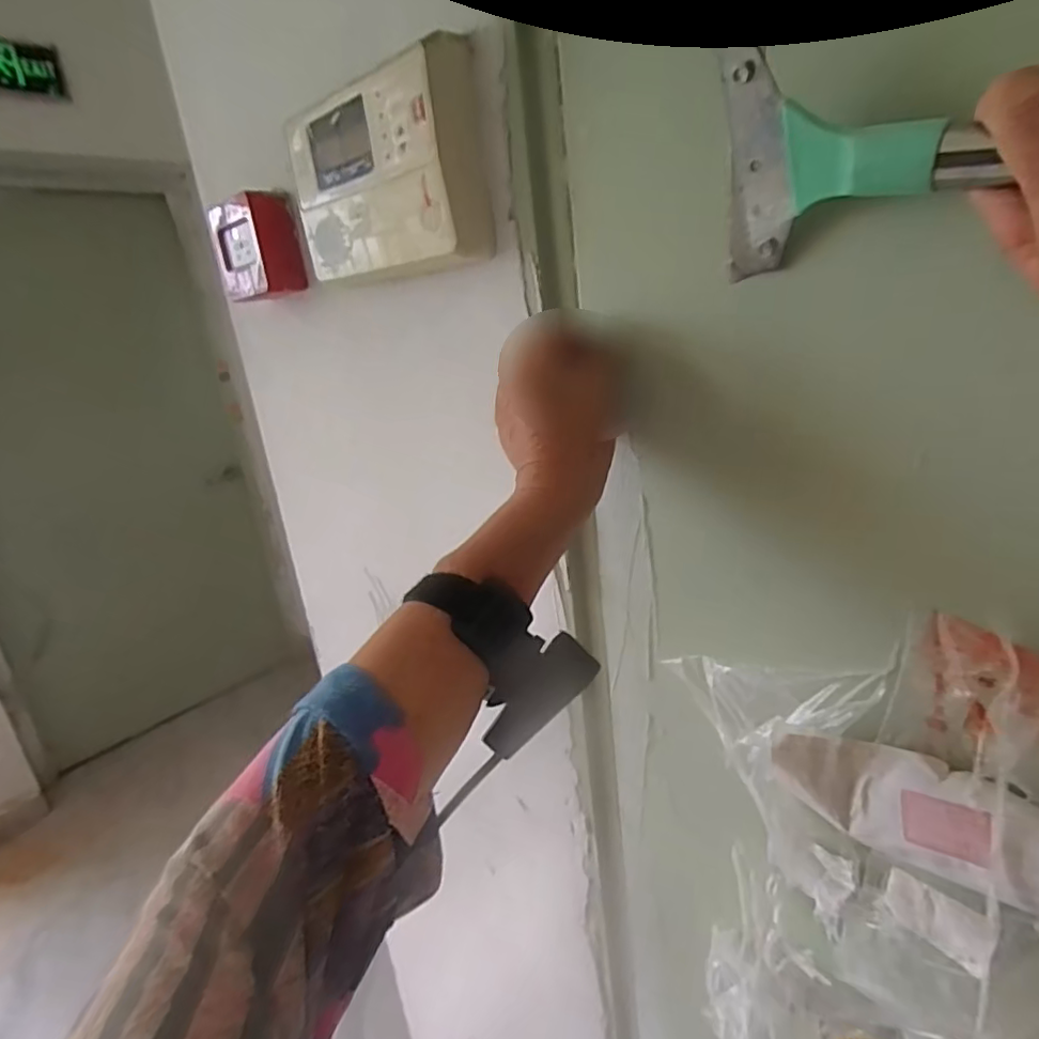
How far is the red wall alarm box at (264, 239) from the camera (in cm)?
58.0
